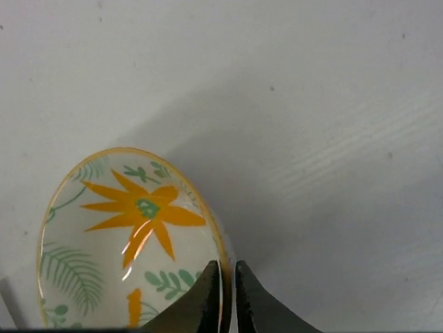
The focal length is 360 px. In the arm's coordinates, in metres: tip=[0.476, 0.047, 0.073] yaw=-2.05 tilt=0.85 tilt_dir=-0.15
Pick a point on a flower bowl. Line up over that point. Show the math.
Flower bowl: at (128, 223)
Going straight down, the gripper lands at: (267, 243)
Gap right in the image ≈ -0.074 m
Gap up in the image ≈ 0.011 m
Image right, in the arm's axes = (cos(yaw), sin(yaw)) = (cos(-2.05), sin(-2.05)) = (-0.461, -0.887)
Image up, in the arm's axes = (-sin(yaw), cos(yaw)) = (0.887, -0.461)
Move = gap right · image right + gap up · image up = -0.074 · (-0.461, -0.887) + 0.011 · (0.887, -0.461) = (0.044, 0.061) m
New position = tip + move = (0.476, 0.047) + (0.044, 0.061) = (0.520, 0.108) m
Distance to move = √(0.044² + 0.061²) = 0.075 m
Lined up to begin with (within 0.02 m)? 0.075 ≥ 0.02, so no
